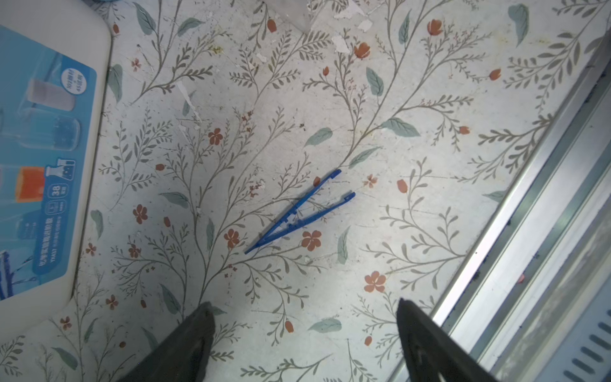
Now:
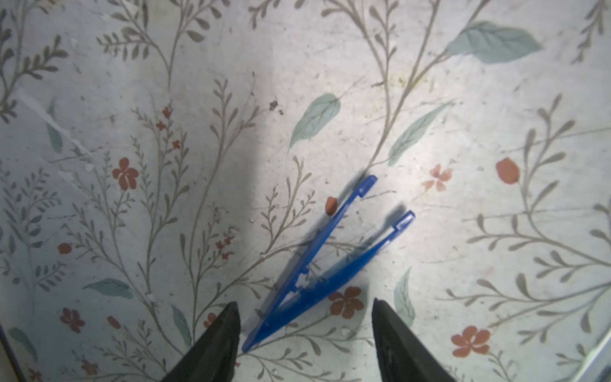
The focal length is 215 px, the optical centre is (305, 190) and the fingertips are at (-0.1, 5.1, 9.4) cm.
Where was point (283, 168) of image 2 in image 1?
[297, 156]
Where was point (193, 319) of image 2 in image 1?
[218, 230]
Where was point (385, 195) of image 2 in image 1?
[344, 183]
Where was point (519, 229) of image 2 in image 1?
[405, 218]
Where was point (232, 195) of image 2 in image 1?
[268, 163]
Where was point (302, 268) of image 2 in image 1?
[293, 211]
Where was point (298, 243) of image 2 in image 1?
[294, 197]
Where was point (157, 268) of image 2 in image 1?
[210, 193]
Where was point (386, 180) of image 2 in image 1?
[346, 175]
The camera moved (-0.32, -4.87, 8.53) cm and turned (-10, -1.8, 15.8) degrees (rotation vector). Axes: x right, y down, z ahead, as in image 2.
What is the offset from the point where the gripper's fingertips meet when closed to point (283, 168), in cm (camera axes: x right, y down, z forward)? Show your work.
Match in image 1: (297, 156)
Lens distortion: small
Without the rotation = (297, 156) rotated by (10, 1.8, -15.8) degrees = (289, 119)
Shift in y = 119 - 168 = -49 px
Pixels from centre = 119 - 190 = -71 px
Depth = (focal length × move down - pixels from centre × move ahead) / shift = (215 × (-4.87) - (-71) × 8.53) / (-49) = (-1047.05 - (-605.63)) / (-49) = -441.42 / (-49) = 9.0 cm
Right of the camera = (x - centre x) × depth / focal length = (283 - 305) × 9.0 / 215 = -0.9 cm
Down from the camera = (y - centre y) × depth / focal length = (168 - 190) × 9.0 / 215 = -0.9 cm
From the fingertips = (right, down, depth) - fingertips = (-0.9, -0.9, 9.0) - (-0.1, 5.1, 9.4) = (-0.8, -6.0, -0.4) cm
Between the fingers? no
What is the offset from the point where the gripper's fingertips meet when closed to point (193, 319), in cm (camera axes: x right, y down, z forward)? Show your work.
Match in image 1: (218, 230)
Lens distortion: small
Without the rotation = (218, 230) rotated by (10, 1.8, -15.8) degrees = (236, 213)
Shift in y = 213 - 319 = -106 px
Pixels from centre = 213 - 190 = 23 px
Depth = (focal length × move down - pixels from centre × move ahead) / shift = (215 × (-4.87) - 23 × 8.53) / (-106) = (-1047.05 - 196.19) / (-106) = -1243.24 / (-106) = 11.7 cm
Right of the camera ≈ -6.1 cm
Down from the camera ≈ 6.5 cm
From the fingertips = (right, down, depth) - fingertips = (-6.1, 6.5, 11.7) - (-0.1, 5.1, 9.4) = (-6.0, 1.4, 2.3) cm
Between the fingers? no
